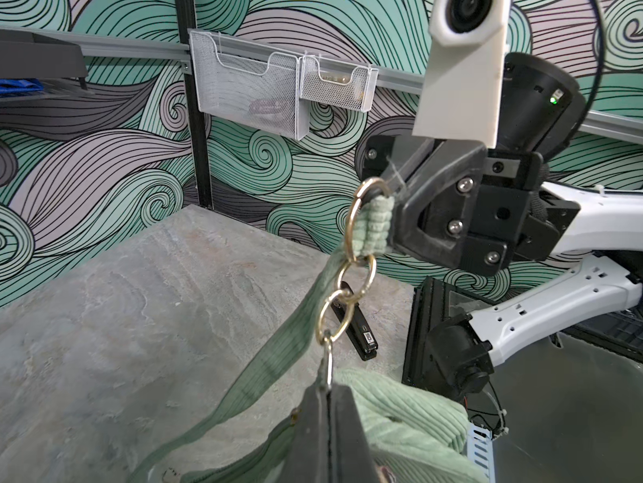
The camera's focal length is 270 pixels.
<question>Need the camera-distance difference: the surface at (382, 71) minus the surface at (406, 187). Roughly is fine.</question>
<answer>423 mm</answer>
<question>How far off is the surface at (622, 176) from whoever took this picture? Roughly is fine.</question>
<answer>480 mm</answer>
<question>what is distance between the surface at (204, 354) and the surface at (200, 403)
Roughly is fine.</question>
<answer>80 mm</answer>
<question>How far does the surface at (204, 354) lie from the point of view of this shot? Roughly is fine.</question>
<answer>473 mm</answer>
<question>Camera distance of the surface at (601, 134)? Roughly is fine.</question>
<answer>448 mm</answer>
